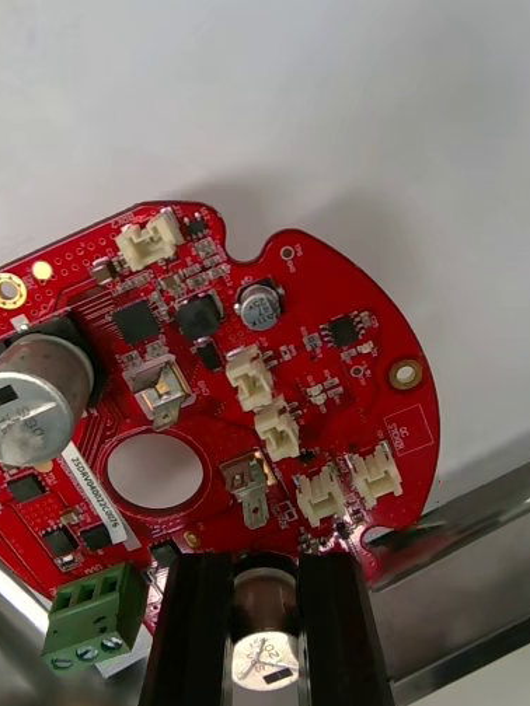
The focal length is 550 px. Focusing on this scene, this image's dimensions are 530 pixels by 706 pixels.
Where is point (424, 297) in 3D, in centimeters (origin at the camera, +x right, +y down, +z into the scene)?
(3.7, -1.3, 12.7)

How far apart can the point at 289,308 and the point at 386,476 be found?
0.131 ft

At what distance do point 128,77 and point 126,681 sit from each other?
0.514 feet

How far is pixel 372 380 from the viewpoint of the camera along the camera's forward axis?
10.8 cm

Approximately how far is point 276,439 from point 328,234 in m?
0.04

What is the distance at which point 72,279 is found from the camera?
0.338 ft

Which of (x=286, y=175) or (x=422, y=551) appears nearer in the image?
(x=286, y=175)

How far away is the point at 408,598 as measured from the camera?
0.15 meters

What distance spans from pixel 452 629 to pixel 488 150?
0.12m

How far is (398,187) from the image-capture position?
0.12 m

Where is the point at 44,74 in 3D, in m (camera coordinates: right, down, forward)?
(-0.040, -0.050, 0.096)

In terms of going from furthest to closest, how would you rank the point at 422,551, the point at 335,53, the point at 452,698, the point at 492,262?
the point at 452,698 → the point at 422,551 → the point at 492,262 → the point at 335,53

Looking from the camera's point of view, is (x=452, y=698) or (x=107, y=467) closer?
(x=107, y=467)

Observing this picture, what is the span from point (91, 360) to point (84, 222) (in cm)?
2.8

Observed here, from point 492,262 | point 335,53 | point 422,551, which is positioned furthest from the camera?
point 422,551

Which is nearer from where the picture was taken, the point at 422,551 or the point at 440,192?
the point at 440,192

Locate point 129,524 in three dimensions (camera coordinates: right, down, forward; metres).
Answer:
(-0.029, 0.036, 0.120)

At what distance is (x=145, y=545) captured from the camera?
4.82 inches

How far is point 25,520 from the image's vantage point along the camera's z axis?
0.409 feet

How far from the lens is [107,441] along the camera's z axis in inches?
4.34

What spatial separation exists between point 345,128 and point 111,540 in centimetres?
10.1

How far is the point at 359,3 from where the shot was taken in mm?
98

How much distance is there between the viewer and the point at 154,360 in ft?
0.34
